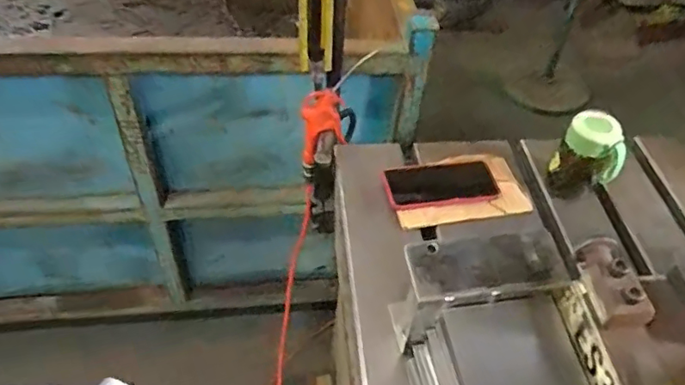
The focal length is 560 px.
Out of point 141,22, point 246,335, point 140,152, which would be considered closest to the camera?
point 140,152

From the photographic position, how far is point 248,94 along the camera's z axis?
3.748ft

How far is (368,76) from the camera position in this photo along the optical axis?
1.128m

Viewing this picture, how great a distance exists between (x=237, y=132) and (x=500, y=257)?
791mm

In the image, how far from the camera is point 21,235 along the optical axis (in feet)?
4.554

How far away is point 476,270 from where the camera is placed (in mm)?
586

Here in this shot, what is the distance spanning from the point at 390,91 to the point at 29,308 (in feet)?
3.999

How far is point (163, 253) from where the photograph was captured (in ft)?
4.900

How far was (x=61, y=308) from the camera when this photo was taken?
1.623 metres

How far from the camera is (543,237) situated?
0.628 metres

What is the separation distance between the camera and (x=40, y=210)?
4.353 feet

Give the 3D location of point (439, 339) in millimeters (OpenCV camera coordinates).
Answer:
(106, 161, 614)

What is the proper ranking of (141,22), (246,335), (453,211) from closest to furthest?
(453,211) < (246,335) < (141,22)

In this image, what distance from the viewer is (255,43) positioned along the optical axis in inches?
40.39

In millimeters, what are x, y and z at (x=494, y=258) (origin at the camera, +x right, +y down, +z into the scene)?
(162, 70, 596)

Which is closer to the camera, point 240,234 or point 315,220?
point 315,220

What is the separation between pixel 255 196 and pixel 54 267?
0.601 m

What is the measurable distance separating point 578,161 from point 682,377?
36.2 centimetres

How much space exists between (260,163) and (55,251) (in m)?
0.606

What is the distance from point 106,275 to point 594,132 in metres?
1.316

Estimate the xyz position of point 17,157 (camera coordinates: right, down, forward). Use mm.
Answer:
(-719, -77, 1241)

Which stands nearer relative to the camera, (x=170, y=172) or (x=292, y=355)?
(x=170, y=172)

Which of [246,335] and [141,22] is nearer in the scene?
[246,335]
